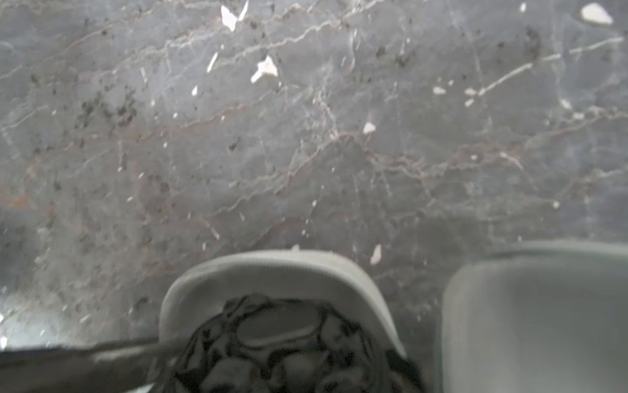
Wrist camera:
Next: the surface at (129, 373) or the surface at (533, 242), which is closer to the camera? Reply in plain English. Should be the surface at (129, 373).
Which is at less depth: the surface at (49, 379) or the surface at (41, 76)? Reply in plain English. The nearer one is the surface at (49, 379).
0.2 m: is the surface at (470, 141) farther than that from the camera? Nope
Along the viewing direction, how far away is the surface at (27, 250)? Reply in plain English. Roughly 0.149 m from the viewpoint.
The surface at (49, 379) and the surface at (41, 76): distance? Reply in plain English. Best guess: 0.127 m.
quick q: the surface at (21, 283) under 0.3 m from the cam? Yep
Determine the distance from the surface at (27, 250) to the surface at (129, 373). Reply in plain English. Around 0.102 m.
